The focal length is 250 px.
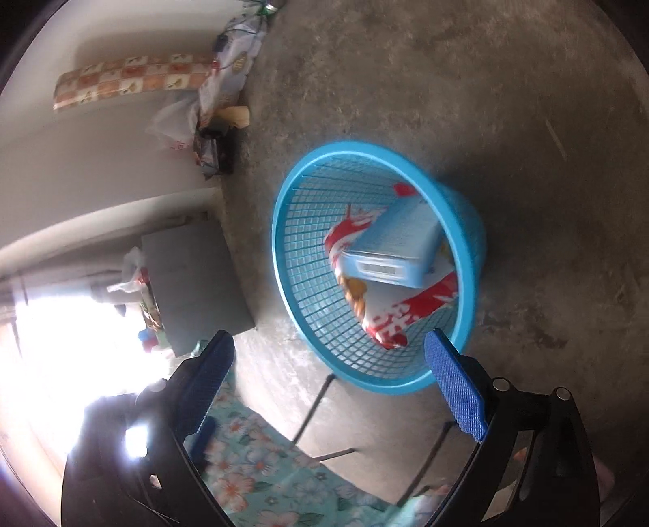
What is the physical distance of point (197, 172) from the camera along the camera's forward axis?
1.000 m

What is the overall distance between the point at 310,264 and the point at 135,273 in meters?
1.116

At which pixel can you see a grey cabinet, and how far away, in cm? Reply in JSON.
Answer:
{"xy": [195, 284], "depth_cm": 100.8}

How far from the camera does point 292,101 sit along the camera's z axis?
1.885ft

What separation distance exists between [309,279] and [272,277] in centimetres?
50.8

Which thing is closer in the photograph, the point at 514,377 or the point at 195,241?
the point at 514,377

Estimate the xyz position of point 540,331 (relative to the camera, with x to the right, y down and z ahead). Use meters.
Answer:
(0.347, 0.107, 0.294)

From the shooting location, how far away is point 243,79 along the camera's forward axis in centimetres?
70.1

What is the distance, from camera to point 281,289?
1.209 feet

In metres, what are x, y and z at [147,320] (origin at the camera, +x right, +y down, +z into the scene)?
(-0.940, 0.272, 1.004)

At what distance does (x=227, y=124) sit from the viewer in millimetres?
801

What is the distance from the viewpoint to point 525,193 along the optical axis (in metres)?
0.273

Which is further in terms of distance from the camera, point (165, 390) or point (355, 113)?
point (355, 113)

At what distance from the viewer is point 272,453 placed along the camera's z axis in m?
0.290

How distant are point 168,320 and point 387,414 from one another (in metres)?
0.923

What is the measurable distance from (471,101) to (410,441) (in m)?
0.814

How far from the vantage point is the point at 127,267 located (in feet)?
3.197

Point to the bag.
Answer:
(406, 312)

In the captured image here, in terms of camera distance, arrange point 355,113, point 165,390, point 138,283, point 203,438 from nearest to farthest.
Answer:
1. point 165,390
2. point 203,438
3. point 355,113
4. point 138,283

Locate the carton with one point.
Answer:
(394, 247)
